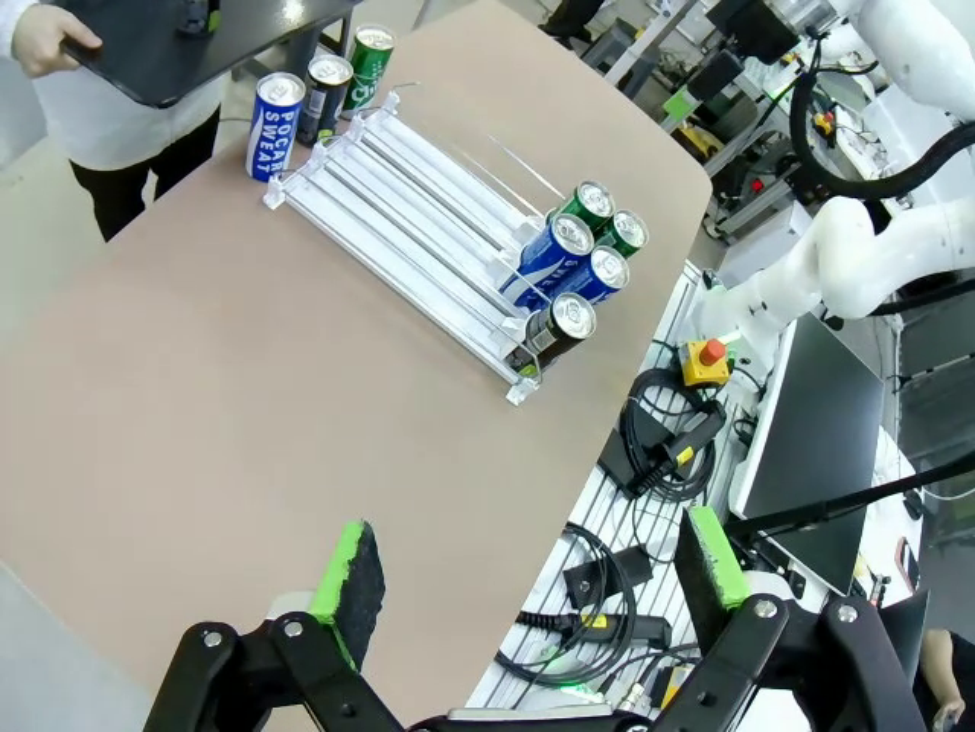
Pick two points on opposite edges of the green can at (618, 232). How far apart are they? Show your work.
Physical size ≈ 4.9 cm
Edge pixels: (607, 221), (638, 251)
Apparent size = √((638 − 607)² + (251 − 221)²) = 43 px
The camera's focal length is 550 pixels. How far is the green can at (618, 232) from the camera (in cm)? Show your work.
Distance from the camera = focal length × physical size / apparent size = 550 × 4.9 / 43 = 62.7 cm
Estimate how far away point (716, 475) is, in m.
0.934
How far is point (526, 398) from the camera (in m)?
0.642
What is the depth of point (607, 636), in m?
0.708
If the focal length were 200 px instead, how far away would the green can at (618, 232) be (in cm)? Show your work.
Distance from the camera = focal length × physical size / apparent size = 200 × 4.9 / 43 = 22.8 cm
